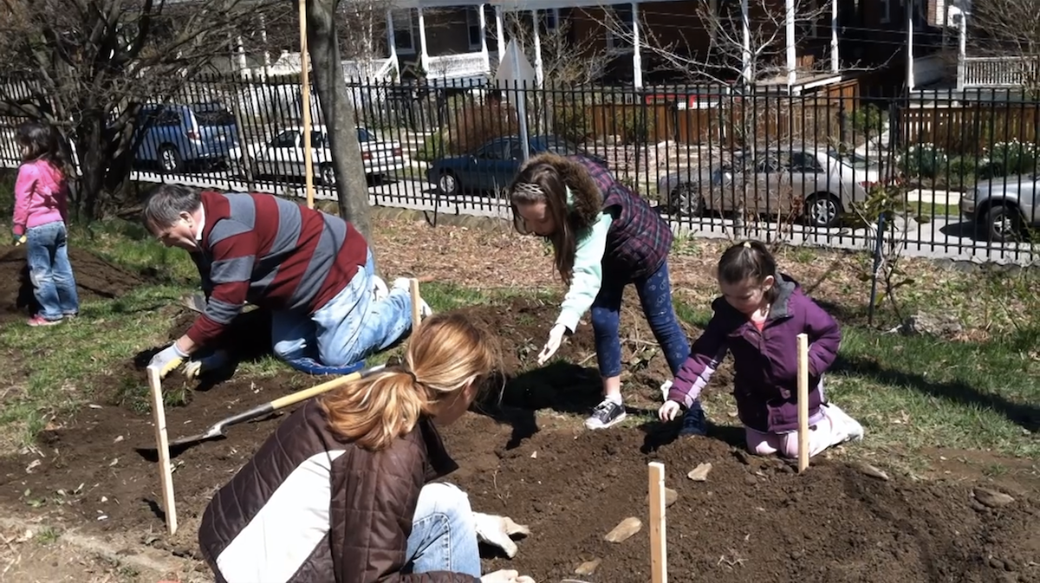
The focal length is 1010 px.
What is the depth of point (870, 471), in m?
4.219
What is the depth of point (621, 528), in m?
3.943
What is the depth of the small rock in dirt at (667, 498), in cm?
415.2
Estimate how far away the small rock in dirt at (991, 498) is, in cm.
398.4
